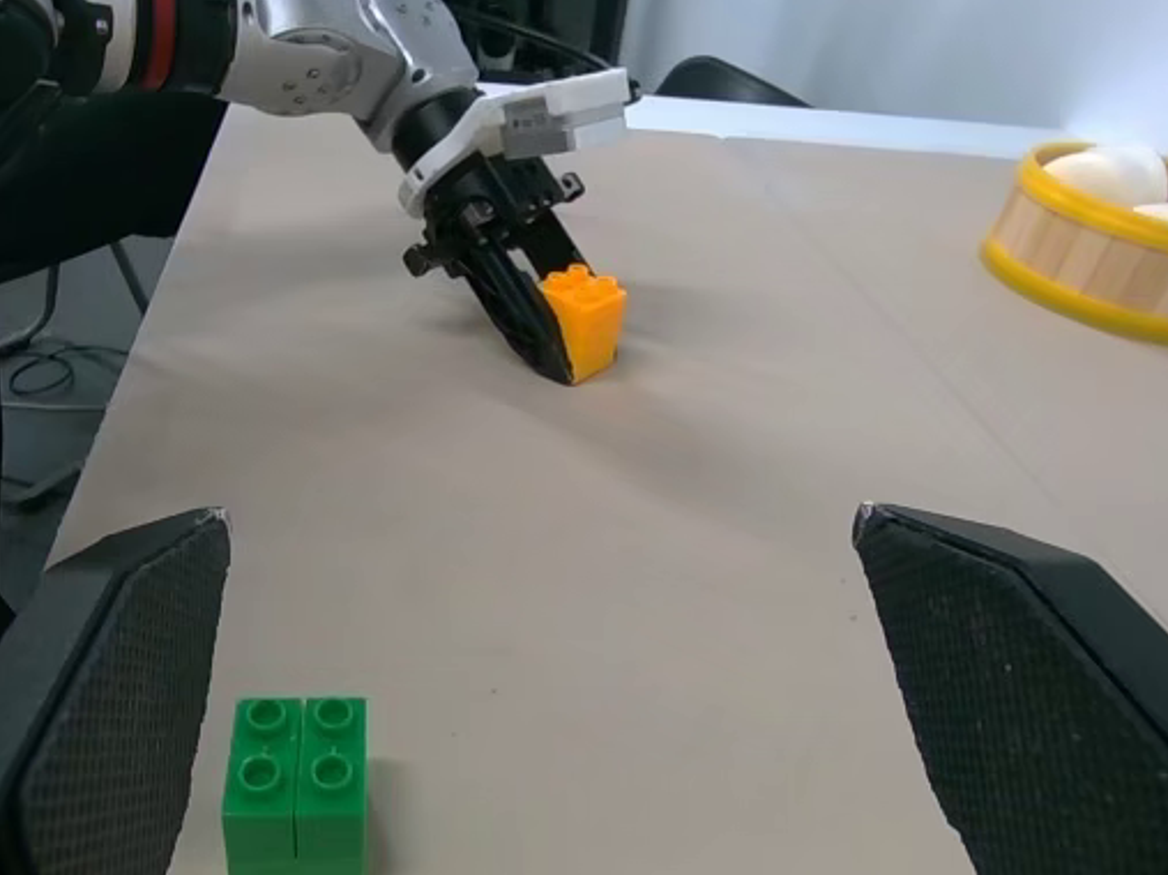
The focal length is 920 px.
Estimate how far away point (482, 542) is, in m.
0.317
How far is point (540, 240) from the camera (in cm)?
41.6
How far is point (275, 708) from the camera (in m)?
0.204
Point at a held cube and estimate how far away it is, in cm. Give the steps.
Position in the image: (586, 323)
Opposite edges: (575, 266), (607, 367)
Apparent size = √((607 − 575)² + (367 − 266)²) = 106 px
True size ≈ 4.7 cm
Distance from the camera = focal length × true size / apparent size = 920 × 4.7 / 106 = 40.8 cm
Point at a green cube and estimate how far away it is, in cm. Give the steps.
Position in the image: (298, 793)
Opposite edges: (224, 799), (367, 799)
Apparent size = 367 − 224 = 143 px
True size ≈ 2.9 cm
Distance from the camera = focal length × true size / apparent size = 920 × 2.9 / 143 = 18.7 cm
